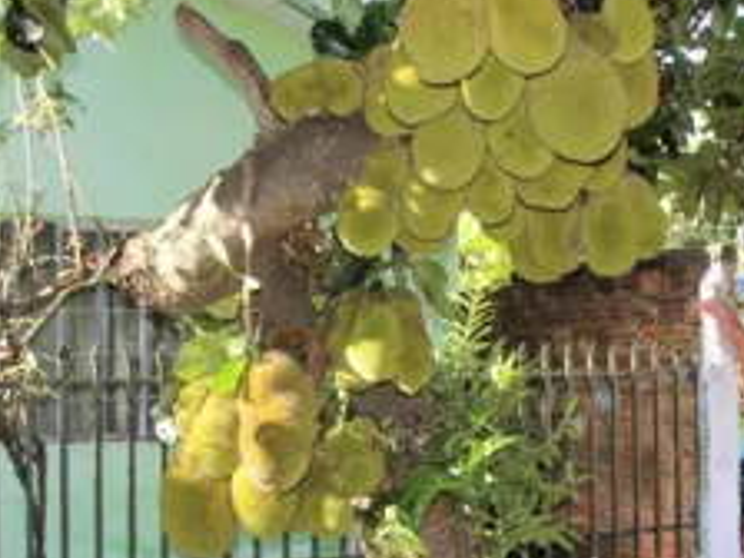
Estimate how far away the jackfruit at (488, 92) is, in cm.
161.7
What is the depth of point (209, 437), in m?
1.868
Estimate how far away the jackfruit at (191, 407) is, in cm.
196.0
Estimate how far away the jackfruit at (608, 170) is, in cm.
177.2
